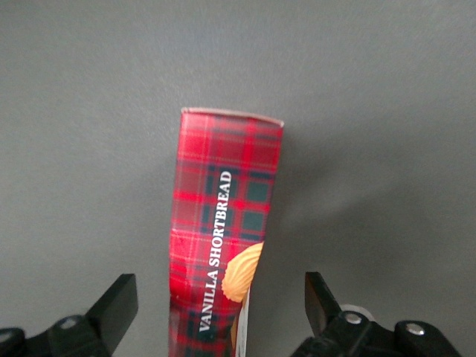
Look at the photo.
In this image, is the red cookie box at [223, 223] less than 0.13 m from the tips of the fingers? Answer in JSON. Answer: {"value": true}
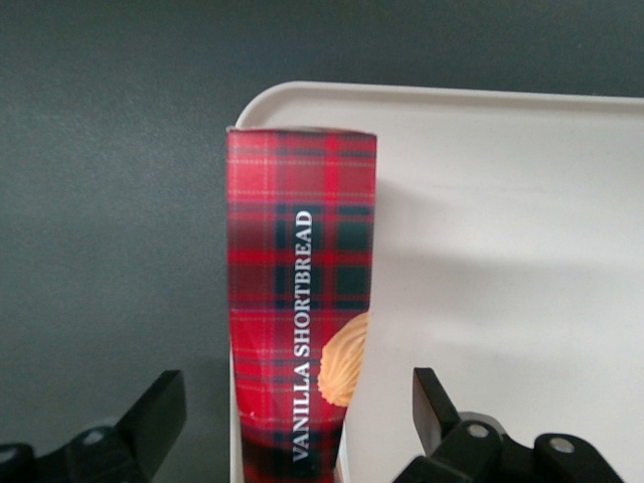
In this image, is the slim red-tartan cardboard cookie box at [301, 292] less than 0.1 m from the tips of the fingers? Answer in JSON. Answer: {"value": true}
